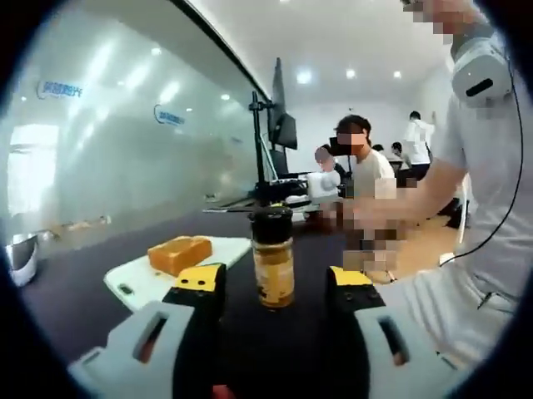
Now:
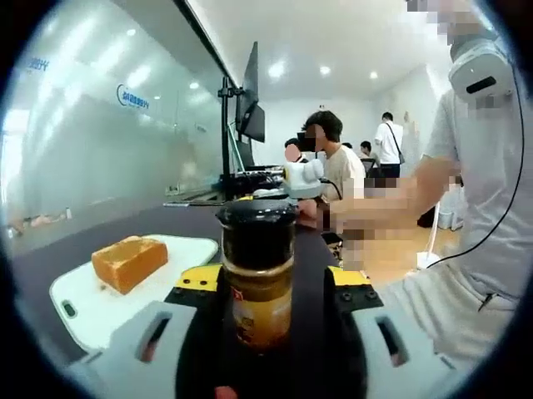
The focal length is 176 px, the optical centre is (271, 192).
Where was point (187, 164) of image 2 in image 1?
[223, 173]
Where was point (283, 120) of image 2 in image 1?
[315, 125]
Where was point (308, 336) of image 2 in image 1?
[308, 303]
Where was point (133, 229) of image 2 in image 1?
[177, 231]
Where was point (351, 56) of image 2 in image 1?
[372, 57]
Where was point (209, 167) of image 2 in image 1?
[245, 175]
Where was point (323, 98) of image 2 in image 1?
[352, 101]
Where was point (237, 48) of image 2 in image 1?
[263, 59]
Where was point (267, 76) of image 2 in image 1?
[295, 84]
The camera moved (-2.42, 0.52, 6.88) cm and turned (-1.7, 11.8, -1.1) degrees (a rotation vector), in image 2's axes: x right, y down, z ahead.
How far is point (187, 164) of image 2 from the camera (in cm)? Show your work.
Same point in image 1: (223, 173)
Lens distortion: too large to triangulate
Depth ≈ 118.3 cm
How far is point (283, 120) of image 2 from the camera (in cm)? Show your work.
Same point in image 1: (315, 125)
Lens distortion: small
With the camera's turn undone = (315, 125) rotated by (1.7, -11.8, 1.1) degrees = (279, 122)
Disparity in x = 279 - 283 = -4 px, too small to triangulate
Depth ≈ 343.4 cm
